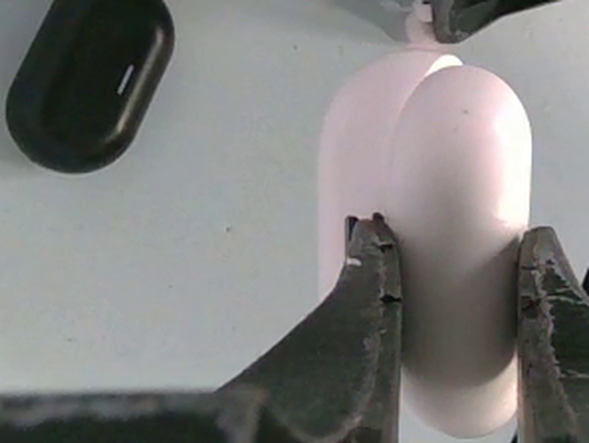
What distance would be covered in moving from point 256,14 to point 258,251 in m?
0.09

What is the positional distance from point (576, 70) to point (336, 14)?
0.13 m

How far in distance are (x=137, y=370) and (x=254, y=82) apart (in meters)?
0.11

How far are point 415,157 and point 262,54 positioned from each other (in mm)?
208

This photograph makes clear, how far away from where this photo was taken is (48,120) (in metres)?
0.28

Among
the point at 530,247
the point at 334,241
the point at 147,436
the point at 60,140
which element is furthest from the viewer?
the point at 60,140

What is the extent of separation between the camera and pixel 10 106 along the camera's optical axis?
0.28 meters

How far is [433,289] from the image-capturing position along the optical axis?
11.1 centimetres

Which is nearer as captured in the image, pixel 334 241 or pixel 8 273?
pixel 334 241

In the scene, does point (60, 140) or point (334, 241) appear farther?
point (60, 140)

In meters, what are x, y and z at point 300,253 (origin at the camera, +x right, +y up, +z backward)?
(0.004, -0.012, -0.344)

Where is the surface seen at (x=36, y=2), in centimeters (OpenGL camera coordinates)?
(-8.2, 7.2, -29.8)

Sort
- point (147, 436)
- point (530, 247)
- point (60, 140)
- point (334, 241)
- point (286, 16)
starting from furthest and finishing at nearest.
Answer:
point (286, 16), point (60, 140), point (334, 241), point (530, 247), point (147, 436)

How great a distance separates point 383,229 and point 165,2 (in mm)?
189

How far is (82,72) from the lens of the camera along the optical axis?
284 mm

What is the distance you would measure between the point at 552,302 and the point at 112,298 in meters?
0.23

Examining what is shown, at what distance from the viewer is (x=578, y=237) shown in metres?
0.41

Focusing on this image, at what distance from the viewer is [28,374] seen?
0.31 m

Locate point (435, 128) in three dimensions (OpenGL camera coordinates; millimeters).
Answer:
(22, 15, -132)

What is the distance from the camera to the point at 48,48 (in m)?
0.28

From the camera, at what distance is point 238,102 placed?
329 mm

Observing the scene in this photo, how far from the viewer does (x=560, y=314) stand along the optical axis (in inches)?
3.89
